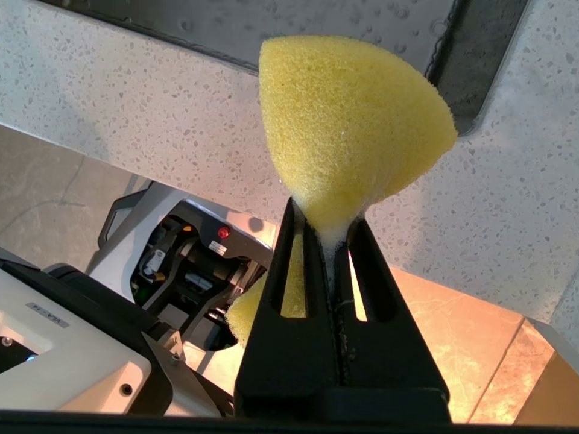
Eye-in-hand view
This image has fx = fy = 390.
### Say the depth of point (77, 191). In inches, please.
Approximately 52.6 in.

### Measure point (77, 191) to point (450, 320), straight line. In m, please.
Approximately 1.315 m.

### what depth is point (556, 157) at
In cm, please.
Approximately 26.1 cm.

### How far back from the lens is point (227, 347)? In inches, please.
Approximately 43.2 in.

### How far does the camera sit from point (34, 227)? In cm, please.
Approximately 138.8 cm.

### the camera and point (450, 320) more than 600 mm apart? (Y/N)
Y.

